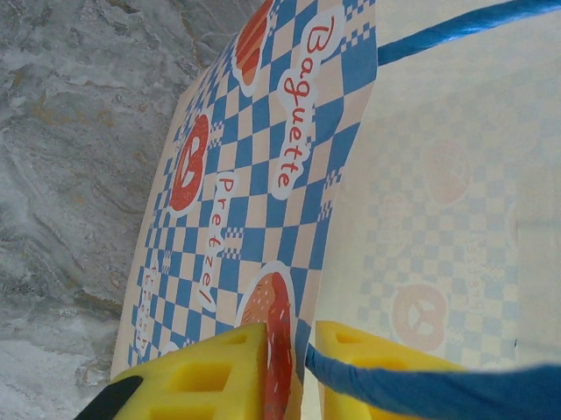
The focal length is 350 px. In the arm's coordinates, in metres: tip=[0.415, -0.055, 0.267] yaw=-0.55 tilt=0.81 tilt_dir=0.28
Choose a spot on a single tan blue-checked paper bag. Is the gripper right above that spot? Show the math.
Single tan blue-checked paper bag: at (264, 175)
Where the gripper would land: (234, 319)
Gap right in the image ≈ 0.006 m
Gap up in the image ≈ 0.050 m
Image right, in the arm's axes = (cos(yaw), sin(yaw)) = (cos(-0.55), sin(-0.55)) = (0.853, -0.523)
Image up, in the arm's axes = (-sin(yaw), cos(yaw)) = (0.523, 0.853)
Move = gap right * image right + gap up * image up = 0.006 * (0.853, -0.523) + 0.050 * (0.523, 0.853) = (0.031, 0.040) m
Goal = tip + move = (0.415, -0.055) + (0.031, 0.040) = (0.446, -0.015) m
Length of the move = sqrt(0.031^2 + 0.040^2) = 0.051 m
Lined up (within 0.02 m)? 0.051 >= 0.02, so no
